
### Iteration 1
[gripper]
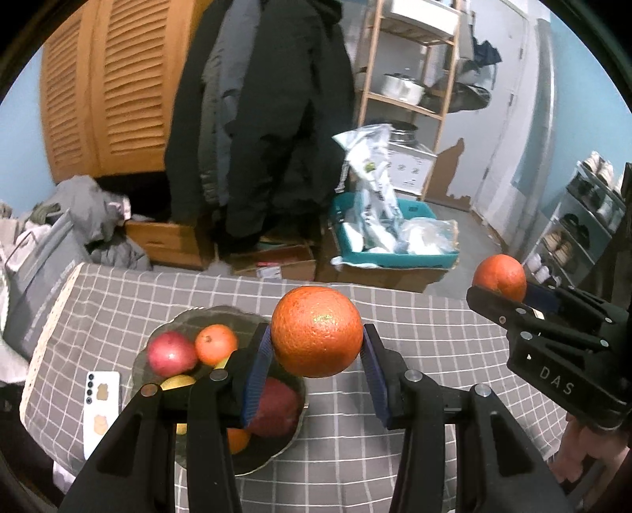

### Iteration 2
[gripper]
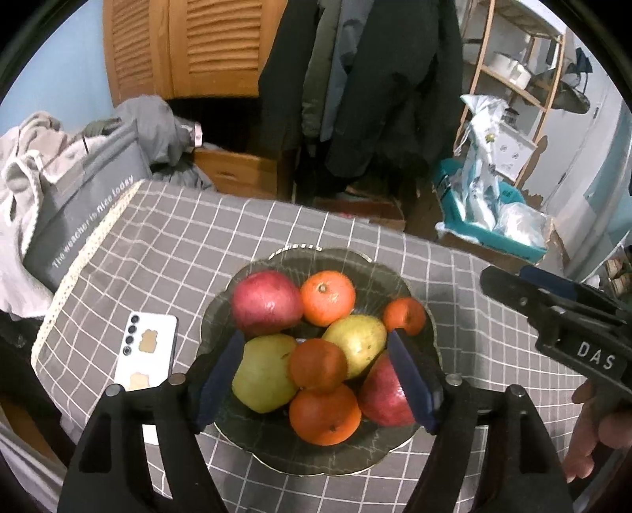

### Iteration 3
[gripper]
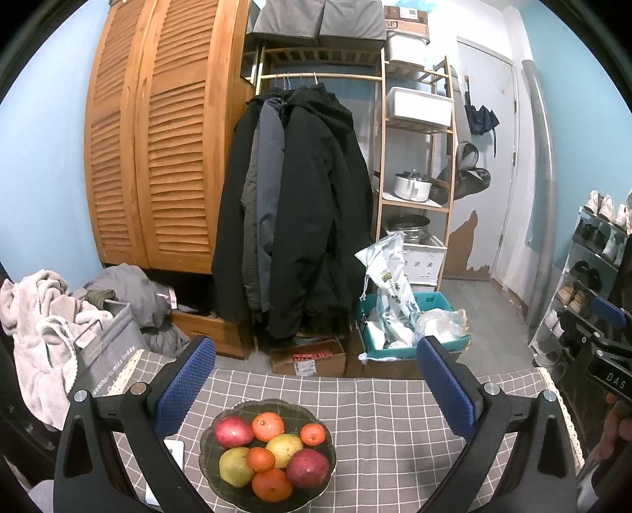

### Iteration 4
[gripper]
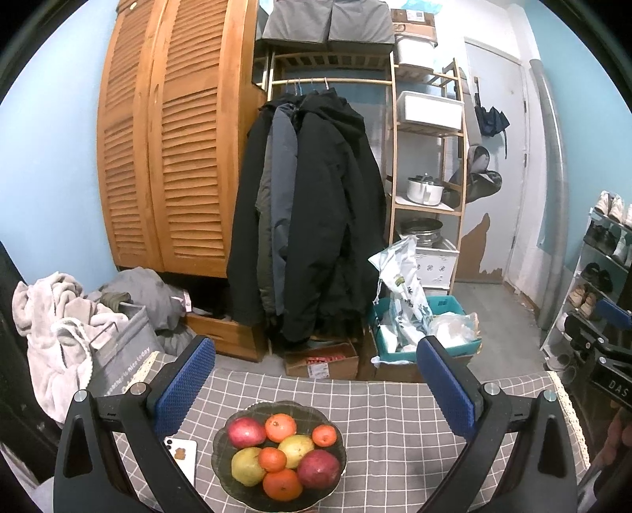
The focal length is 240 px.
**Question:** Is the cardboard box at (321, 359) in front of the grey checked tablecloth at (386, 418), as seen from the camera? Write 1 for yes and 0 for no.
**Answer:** 0

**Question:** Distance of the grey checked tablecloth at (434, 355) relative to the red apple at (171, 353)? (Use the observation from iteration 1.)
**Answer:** 41.7 centimetres

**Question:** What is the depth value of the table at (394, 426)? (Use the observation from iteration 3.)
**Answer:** 39.5 centimetres

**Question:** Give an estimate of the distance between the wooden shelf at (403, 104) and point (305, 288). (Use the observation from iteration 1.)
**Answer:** 79.7 centimetres

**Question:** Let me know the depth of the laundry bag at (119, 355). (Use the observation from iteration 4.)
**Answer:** 42.9 centimetres

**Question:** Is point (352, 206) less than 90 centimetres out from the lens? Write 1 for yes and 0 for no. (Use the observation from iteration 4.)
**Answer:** 1

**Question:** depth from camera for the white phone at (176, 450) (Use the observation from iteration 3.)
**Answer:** 31.1 centimetres

